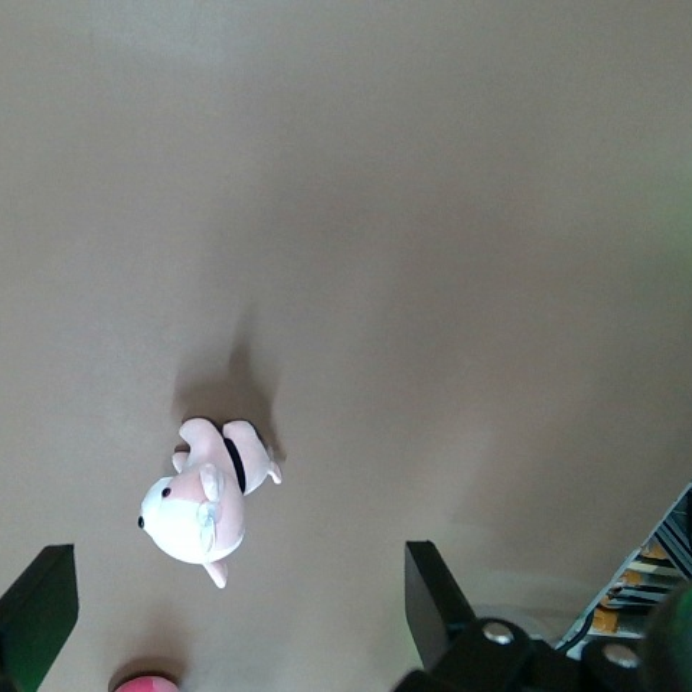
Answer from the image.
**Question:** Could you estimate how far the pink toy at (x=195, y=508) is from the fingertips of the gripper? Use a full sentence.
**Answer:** The gap between the jaw tips and the pink toy at (x=195, y=508) is about 43.4 centimetres.

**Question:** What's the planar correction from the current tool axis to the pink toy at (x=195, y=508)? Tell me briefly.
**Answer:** The gripper should go 7.0 centimetres left and 15.3 centimetres down.

